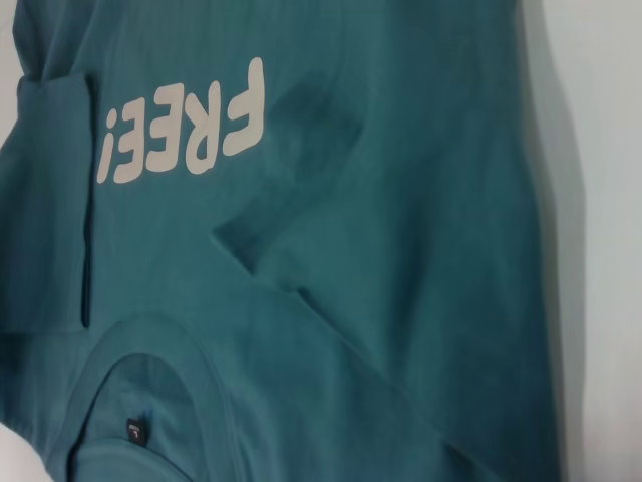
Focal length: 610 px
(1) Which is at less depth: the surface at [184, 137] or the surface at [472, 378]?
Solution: The surface at [472, 378].
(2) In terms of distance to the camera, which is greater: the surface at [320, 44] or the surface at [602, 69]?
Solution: The surface at [320, 44].
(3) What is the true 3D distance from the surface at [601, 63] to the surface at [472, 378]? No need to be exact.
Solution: Approx. 109 mm.
